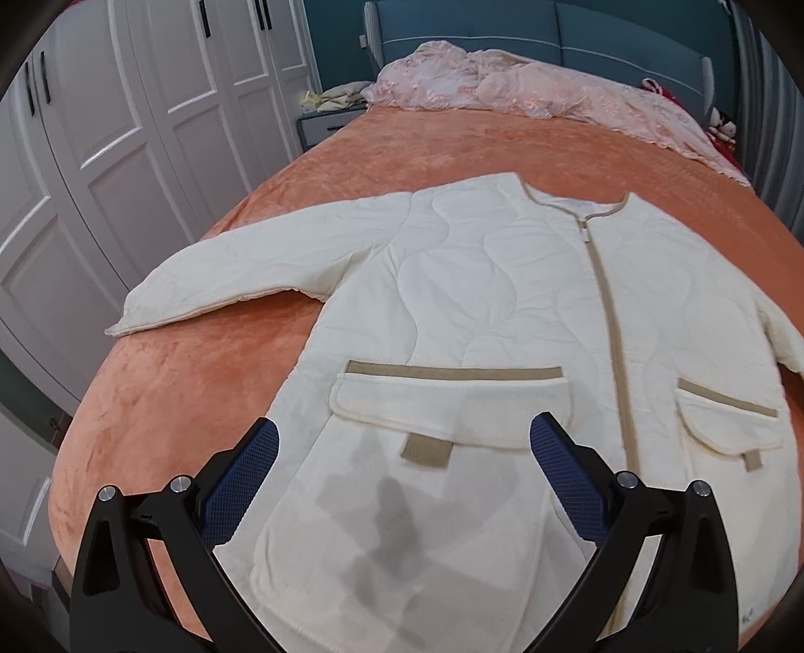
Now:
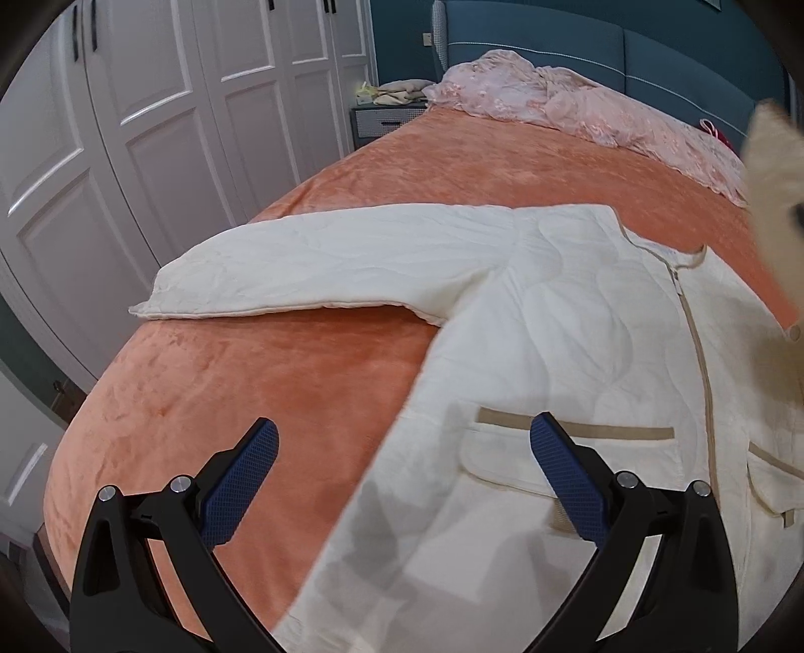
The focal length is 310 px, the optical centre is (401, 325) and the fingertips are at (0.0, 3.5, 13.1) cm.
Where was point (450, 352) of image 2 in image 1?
[328, 320]
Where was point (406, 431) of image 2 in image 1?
[291, 386]
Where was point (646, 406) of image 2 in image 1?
[526, 348]
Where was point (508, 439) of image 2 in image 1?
[371, 384]
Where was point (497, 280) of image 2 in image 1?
[377, 256]
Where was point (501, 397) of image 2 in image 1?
[368, 351]
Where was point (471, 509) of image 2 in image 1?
[337, 444]
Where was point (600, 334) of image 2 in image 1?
[478, 288]
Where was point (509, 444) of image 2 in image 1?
[372, 389]
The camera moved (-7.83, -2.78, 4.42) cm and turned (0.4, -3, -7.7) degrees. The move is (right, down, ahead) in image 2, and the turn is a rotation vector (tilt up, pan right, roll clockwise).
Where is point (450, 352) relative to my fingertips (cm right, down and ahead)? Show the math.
Match in image 1: (328, 320)
Lens distortion: small
With the camera's turn undone = (328, 320) rotated by (-0.4, 3, 7.7) degrees = (346, 314)
Disparity in x = 346 - 450 = -104 px
Pixels from centre = 346 - 401 = -55 px
Depth = (focal length * move right - pixels from centre * move ahead) / disparity = (310 * (-7.83) - (-55) * 4.42) / (-104) = (-2427.3 - (-243.1)) / (-104) = -2184.2 / (-104) = 21.0 cm
Right of the camera = (x - centre x) * depth / focal length = (450 - 401) * 21.0 / 310 = 3.3 cm
Down from the camera = (y - centre y) * depth / focal length = (352 - 325) * 21.0 / 310 = 1.8 cm
Offset = (right, down, depth) - fingertips = (3.3, 1.8, 21.0) - (0.0, 3.5, 13.1) = (3.3, -1.7, 7.9) cm
If I closed now, would that point be between the fingertips? no
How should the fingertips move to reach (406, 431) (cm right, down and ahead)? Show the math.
Match in image 1: (291, 386)
Lens distortion: too large to triangulate
Estimated depth: about 17.9 cm
Right of the camera: about 0.3 cm
Down from the camera: about 6.4 cm
Offset = (right, down, depth) - fingertips = (0.3, 6.4, 17.9) - (0.0, 3.5, 13.1) = (0.3, 2.9, 4.8) cm
If I closed now, would that point be between the fingertips? no
